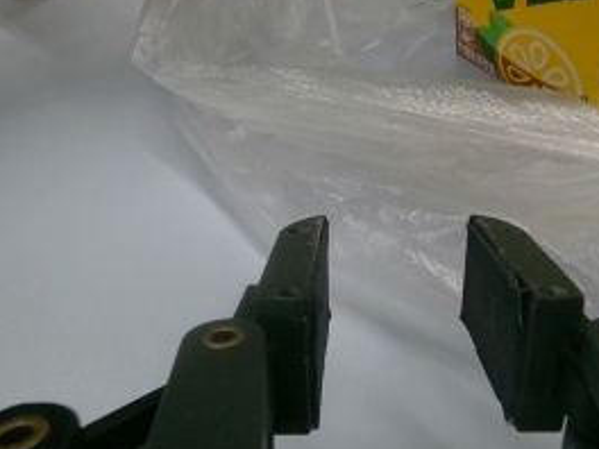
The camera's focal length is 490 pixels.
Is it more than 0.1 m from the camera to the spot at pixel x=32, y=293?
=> yes
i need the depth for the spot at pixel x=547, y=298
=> 6.9 cm
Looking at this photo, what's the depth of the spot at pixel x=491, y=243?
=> 8.8 cm
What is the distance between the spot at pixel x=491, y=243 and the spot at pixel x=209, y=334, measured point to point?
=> 5.2 cm
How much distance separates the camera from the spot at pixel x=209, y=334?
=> 7.5 cm
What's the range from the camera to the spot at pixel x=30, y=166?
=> 23.8 cm
